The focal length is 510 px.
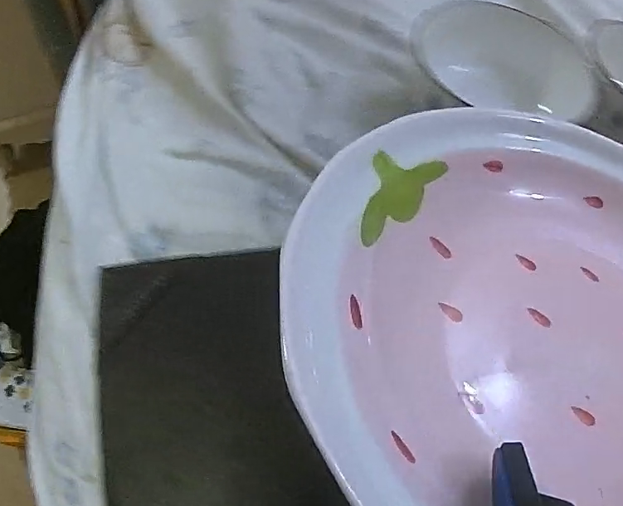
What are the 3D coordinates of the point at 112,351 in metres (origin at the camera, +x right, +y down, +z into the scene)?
(-0.100, 0.044, 0.236)

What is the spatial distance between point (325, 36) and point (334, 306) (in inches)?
10.78

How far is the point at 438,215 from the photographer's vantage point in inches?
5.91

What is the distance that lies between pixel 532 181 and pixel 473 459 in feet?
0.32

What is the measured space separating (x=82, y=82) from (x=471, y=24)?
0.26 meters

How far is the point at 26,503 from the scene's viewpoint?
0.60m

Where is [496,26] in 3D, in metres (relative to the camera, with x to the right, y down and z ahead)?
(0.111, -0.153, 0.298)

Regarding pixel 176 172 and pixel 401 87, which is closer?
pixel 176 172

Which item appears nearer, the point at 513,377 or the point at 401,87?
the point at 513,377

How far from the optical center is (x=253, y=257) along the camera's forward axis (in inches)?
10.19

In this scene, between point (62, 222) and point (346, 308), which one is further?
point (62, 222)

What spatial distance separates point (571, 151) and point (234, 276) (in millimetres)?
165

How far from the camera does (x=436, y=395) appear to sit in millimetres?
125

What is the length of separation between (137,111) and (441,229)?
0.23 meters

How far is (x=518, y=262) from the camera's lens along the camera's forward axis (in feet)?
0.50

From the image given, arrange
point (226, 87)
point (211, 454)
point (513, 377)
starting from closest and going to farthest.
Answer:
point (513, 377) < point (211, 454) < point (226, 87)

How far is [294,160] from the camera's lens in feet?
0.95

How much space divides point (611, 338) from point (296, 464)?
14.1 centimetres

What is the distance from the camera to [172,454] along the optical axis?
0.21 m

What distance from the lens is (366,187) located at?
141 millimetres

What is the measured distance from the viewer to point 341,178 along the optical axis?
0.14 m

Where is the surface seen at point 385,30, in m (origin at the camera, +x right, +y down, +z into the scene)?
(0.046, -0.164, 0.348)

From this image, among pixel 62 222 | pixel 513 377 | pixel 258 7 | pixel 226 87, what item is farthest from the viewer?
pixel 258 7
